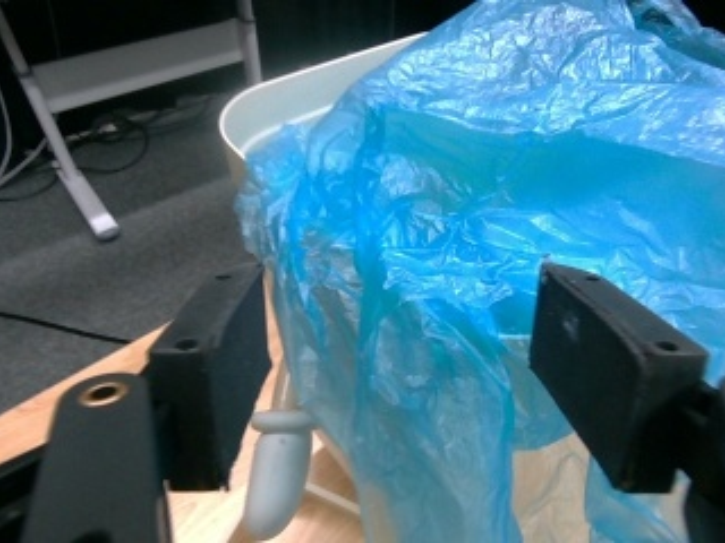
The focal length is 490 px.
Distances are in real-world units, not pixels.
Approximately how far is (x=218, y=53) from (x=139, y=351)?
1.629 meters

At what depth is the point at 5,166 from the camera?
1.647 metres

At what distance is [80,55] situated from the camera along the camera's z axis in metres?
1.508

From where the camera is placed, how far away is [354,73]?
239mm

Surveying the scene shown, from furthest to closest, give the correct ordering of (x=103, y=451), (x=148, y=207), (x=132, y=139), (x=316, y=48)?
(x=316, y=48) > (x=132, y=139) > (x=148, y=207) > (x=103, y=451)

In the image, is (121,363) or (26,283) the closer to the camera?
(121,363)

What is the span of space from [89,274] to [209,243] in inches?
13.49

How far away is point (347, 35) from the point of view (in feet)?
7.818

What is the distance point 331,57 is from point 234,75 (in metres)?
0.522

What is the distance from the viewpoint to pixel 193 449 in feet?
0.233

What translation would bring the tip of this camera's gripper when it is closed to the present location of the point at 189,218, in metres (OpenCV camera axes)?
(-0.562, -0.178, 1.445)

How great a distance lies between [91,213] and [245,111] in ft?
5.019

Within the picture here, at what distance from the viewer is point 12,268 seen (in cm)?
138.1

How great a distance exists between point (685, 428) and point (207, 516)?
0.379m

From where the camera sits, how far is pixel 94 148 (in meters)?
1.821

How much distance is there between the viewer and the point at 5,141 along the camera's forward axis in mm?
1633

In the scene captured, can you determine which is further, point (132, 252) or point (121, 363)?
point (132, 252)

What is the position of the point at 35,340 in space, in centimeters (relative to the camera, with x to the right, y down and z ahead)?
(-82.5, 17.4, 121.2)

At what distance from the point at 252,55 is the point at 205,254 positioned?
86.2cm

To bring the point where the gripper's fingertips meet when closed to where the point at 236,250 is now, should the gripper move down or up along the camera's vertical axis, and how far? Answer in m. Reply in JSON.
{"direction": "up", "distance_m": 0.072}

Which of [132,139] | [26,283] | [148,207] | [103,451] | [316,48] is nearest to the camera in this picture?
[103,451]

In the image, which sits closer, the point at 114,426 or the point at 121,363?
the point at 114,426

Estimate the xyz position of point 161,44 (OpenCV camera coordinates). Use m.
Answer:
(-0.683, -0.775, 1.651)

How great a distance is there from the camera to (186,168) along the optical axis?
1.750 m

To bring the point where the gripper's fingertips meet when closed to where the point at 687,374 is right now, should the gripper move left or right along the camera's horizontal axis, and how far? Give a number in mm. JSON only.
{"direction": "right", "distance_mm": 37}

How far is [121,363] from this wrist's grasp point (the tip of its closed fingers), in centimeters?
42.4

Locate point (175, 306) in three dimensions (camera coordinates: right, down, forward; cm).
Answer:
(-50.2, 9.4, 130.5)
